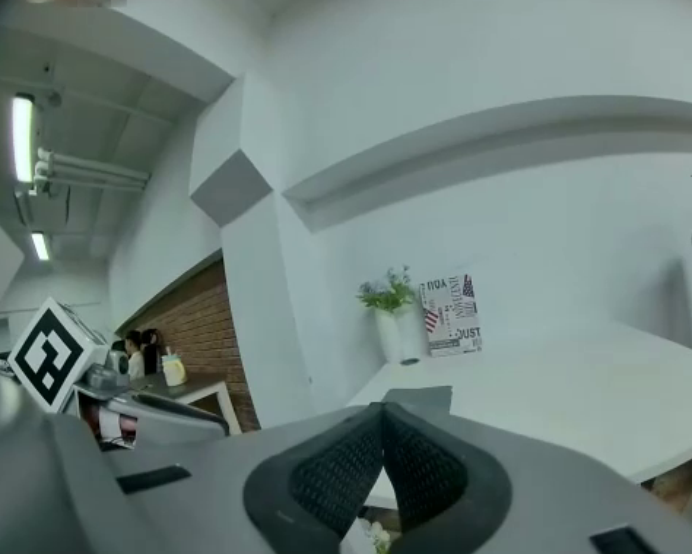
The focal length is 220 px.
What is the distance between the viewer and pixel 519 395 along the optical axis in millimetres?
302

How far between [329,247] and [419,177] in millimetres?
457

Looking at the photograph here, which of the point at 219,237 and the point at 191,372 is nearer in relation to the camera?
the point at 219,237

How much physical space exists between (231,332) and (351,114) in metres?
1.336

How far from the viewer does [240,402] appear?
4.385 ft

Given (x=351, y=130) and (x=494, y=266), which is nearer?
(x=494, y=266)

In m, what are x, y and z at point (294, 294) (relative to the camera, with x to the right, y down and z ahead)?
(-0.192, 0.063, 0.814)

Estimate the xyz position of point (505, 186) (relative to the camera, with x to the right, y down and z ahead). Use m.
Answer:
(0.525, -0.320, 0.602)

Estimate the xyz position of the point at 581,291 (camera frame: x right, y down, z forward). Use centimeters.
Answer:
(75.1, 3.3, 47.0)

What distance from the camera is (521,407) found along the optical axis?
26.6 centimetres

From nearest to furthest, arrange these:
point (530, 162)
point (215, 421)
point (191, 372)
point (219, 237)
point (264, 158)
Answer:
point (215, 421) → point (530, 162) → point (264, 158) → point (219, 237) → point (191, 372)

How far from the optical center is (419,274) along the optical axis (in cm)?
75.0

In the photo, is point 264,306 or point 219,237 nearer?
point 264,306

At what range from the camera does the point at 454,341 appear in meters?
0.631

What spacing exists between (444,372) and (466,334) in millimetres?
166

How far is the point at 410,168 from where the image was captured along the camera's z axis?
2.518ft

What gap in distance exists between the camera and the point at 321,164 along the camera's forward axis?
2.528ft

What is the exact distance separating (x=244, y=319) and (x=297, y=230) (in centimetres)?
44.6

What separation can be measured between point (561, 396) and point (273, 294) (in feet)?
2.925

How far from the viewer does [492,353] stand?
548mm

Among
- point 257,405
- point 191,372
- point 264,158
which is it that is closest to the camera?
point 264,158

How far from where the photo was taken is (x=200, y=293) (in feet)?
4.981

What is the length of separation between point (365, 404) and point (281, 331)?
46.8cm
